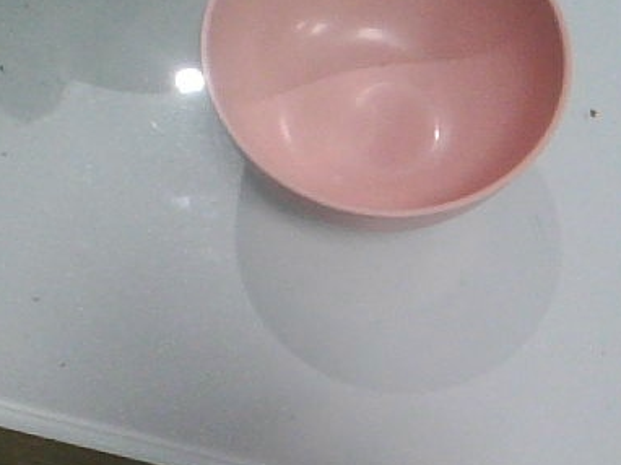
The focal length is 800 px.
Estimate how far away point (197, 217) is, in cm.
33.4
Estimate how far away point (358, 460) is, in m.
0.308
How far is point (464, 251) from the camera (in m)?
0.335
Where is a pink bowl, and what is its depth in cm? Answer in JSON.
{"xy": [389, 85], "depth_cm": 34.3}
